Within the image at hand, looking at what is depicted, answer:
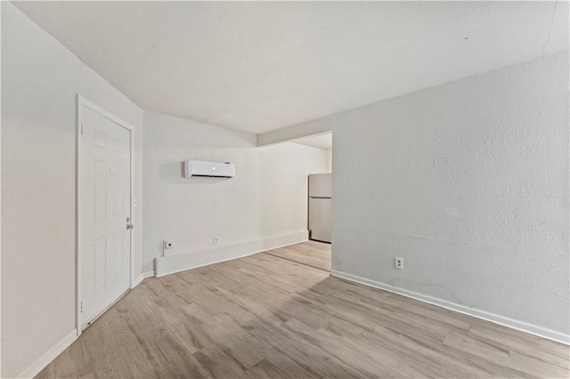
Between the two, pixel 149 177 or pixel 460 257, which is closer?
pixel 460 257

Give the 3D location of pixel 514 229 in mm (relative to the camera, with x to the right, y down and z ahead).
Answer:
(2099, 371, 2170)

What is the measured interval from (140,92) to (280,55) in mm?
1792

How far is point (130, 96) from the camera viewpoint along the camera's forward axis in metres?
2.87

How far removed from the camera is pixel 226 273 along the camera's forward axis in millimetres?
3570

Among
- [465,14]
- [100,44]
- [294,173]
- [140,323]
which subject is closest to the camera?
[465,14]

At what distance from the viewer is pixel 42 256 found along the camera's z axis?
1681 millimetres

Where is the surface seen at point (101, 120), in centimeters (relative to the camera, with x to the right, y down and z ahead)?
(-186, -70, 241)

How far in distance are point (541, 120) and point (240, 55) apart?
2.65m

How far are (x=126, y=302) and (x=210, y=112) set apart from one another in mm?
2626

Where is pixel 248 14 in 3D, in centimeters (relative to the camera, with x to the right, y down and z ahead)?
(-23, -114, 154)

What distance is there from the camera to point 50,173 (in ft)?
5.75

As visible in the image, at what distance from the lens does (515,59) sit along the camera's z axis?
6.83 ft

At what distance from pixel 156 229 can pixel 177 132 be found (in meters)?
1.52

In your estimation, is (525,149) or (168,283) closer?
(525,149)

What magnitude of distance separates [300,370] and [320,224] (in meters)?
4.40

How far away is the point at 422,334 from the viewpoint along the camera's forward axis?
204cm

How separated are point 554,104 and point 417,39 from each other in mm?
1339

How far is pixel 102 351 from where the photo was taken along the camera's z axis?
6.00 ft

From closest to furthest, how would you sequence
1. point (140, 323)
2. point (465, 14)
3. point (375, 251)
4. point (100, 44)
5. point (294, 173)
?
point (465, 14) < point (100, 44) < point (140, 323) < point (375, 251) < point (294, 173)

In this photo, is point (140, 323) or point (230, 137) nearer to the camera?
point (140, 323)

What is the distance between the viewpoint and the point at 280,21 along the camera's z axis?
63.3 inches

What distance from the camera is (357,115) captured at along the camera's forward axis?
10.7 feet
